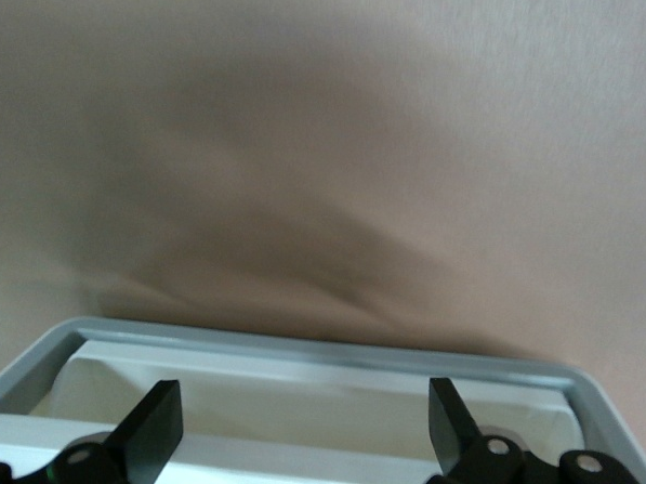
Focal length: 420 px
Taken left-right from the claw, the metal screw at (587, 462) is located 2.7 in right.
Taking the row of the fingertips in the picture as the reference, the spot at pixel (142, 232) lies above it.
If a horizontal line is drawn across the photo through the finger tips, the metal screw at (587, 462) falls below it.
